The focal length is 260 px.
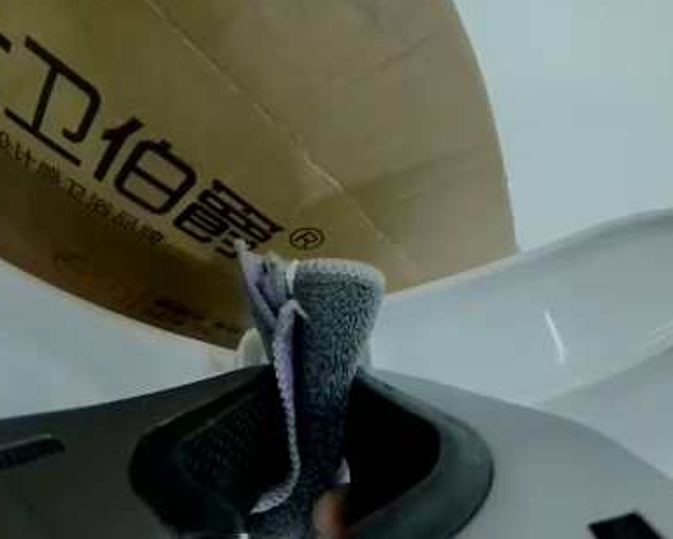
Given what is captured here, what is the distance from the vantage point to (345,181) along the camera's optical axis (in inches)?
7.80

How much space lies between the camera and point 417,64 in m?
0.122

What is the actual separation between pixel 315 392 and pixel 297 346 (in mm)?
18

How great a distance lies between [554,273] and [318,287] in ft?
0.373

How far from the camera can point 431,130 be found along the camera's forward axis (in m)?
0.160

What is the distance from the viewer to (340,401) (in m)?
0.093

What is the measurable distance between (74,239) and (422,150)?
13.80 inches

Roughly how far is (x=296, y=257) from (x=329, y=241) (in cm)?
4.2

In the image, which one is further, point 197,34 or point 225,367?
point 225,367

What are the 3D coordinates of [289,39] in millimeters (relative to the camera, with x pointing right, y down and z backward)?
(-24, -121, -108)

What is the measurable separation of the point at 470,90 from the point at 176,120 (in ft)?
0.626

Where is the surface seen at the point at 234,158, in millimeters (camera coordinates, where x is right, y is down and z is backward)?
(-73, -79, -172)

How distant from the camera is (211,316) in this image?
37.8 centimetres

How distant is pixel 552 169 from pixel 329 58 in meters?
0.418

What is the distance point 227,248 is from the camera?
25.4cm

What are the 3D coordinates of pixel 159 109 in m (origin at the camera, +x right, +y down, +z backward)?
(-0.114, -0.101, -0.131)

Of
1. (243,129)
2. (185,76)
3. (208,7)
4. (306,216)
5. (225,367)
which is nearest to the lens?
(208,7)

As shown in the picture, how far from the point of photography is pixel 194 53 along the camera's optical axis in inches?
4.20

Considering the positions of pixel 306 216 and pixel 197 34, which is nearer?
pixel 197 34

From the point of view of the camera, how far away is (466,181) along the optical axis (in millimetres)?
200

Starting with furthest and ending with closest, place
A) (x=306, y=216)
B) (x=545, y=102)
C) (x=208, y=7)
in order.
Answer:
1. (x=545, y=102)
2. (x=306, y=216)
3. (x=208, y=7)

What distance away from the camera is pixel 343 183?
199 mm
